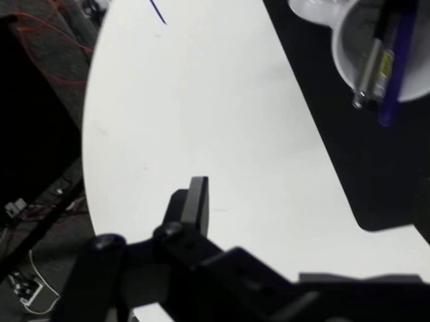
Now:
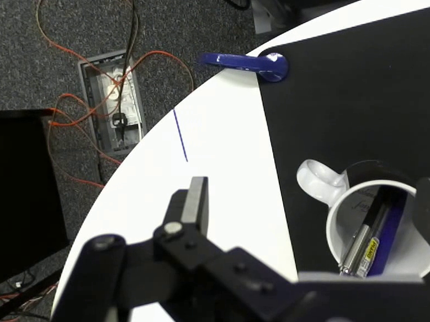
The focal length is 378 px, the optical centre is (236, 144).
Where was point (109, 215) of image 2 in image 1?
[102, 102]
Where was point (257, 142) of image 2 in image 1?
out of view
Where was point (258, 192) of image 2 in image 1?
[250, 35]
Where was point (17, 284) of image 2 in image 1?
[59, 190]
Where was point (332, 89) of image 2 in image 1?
out of view
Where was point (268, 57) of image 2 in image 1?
out of view
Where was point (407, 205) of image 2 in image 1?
[421, 0]
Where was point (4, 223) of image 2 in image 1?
[20, 141]
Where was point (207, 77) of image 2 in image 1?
out of view
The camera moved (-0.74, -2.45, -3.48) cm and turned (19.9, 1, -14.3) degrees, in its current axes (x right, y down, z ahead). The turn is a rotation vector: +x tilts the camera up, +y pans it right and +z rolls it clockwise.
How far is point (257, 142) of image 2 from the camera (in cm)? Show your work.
Match in image 1: out of view, so can't triangulate
Depth ≈ 42.3 cm
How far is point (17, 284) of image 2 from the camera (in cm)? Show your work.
Match in image 1: (59, 190)
Lens distortion: small
Without the rotation = (59, 190) rotated by (-19.9, -1, 14.3) degrees = (11, 281)
Parallax in x = 11 − 17 = -6 px, too small to triangulate
Depth ≈ 152.8 cm
